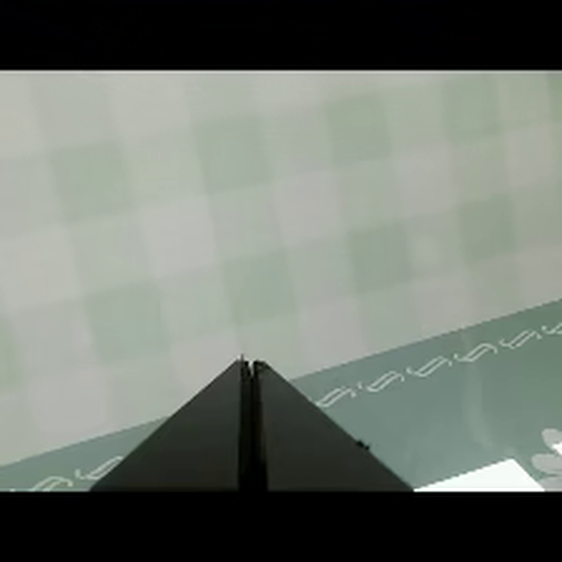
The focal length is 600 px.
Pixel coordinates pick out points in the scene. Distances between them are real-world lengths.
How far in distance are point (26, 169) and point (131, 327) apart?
0.322ft

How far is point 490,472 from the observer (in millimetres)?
406

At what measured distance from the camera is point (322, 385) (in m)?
0.36

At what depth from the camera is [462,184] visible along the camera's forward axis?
375 mm

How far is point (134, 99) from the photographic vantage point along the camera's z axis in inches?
12.49

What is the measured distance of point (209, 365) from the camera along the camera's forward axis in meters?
0.34

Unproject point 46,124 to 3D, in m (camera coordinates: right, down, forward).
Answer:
(-0.110, -0.085, 0.307)

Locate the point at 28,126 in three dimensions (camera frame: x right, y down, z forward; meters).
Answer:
(-0.118, -0.083, 0.305)

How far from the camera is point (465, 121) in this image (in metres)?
0.37

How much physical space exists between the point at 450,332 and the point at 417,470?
92 mm

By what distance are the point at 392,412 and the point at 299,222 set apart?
13.5 centimetres

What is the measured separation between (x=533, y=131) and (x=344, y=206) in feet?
0.45

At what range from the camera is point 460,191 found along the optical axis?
14.75 inches

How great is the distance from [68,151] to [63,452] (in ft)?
0.53

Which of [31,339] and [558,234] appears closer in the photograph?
[31,339]

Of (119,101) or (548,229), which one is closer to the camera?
(119,101)

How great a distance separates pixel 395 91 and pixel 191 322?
0.592 feet

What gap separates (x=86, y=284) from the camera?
321mm

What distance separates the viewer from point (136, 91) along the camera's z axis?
0.32 meters

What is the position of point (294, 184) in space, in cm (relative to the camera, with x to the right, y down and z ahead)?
(1.9, -6.1, 34.6)
